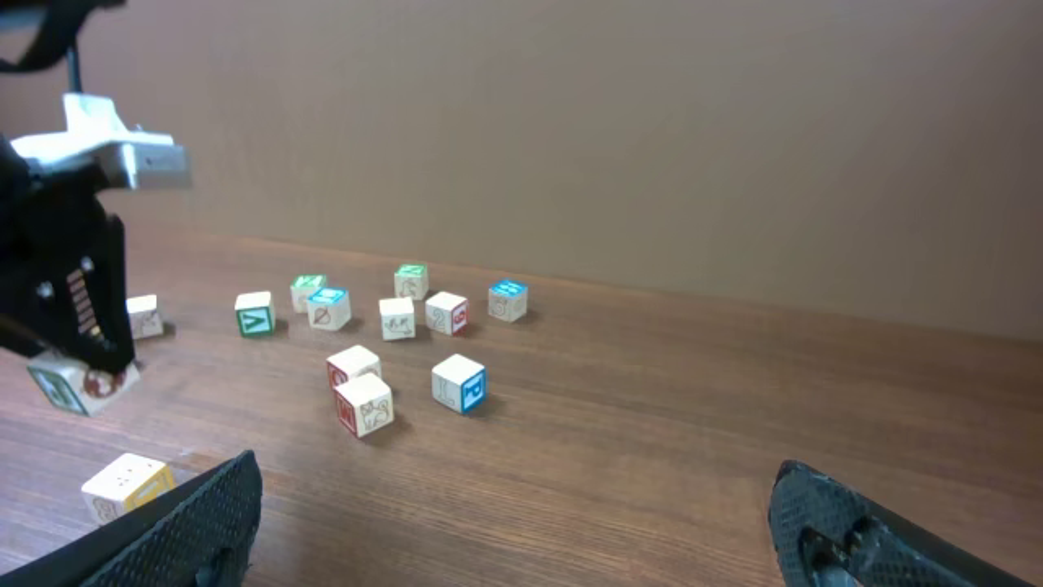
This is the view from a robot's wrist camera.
1. Would pulling the blue-faced cube at <458, 374> toward the pale cube at <132, 481> mean dragging it to the right in the image?
no
2. Always grabbing the rightmost remaining item in view, which of the pale cube at <132, 481> or the blue-faced cube at <458, 374> gets picked second?
the pale cube
3. Scanning the photo from top to bottom, which of the blue-faced cube at <458, 374> or the pale cube at <132, 481> would you reach last?
the pale cube
4. In a top-to-bottom list of what's in the photo, would the pale cube at <132, 481> be placed after the blue-faced cube at <458, 374>?
yes
